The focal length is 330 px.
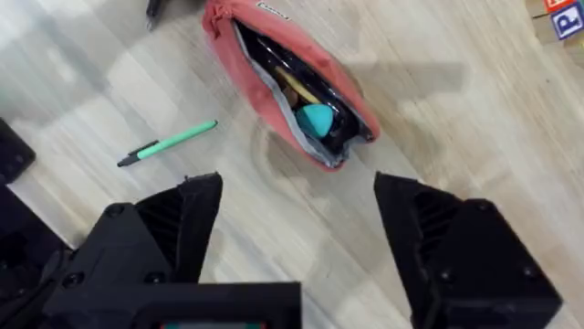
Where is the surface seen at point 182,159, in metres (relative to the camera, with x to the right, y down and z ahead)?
(-0.150, 0.000, 0.438)

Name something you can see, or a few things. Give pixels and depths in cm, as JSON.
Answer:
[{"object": "bag", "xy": [265, 80], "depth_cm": 31.6}]

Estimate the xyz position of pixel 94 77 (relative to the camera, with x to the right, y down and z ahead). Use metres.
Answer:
(-0.253, -0.104, 0.419)

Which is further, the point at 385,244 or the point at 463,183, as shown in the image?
the point at 385,244

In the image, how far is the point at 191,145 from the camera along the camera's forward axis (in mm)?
433

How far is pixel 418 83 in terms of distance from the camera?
393mm

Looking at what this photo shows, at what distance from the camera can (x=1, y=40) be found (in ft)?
1.362

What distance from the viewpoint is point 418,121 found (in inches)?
15.91

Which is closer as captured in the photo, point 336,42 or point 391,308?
point 336,42

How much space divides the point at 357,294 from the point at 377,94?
0.278 meters

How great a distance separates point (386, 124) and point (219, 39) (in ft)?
0.707

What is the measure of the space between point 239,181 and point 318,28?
213 mm

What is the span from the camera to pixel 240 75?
0.328 meters

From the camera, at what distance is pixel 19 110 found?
0.436 meters

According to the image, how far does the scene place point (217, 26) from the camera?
0.313 meters

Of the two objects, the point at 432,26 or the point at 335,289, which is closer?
the point at 432,26

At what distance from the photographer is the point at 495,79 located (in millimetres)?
386

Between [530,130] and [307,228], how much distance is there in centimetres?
29.9
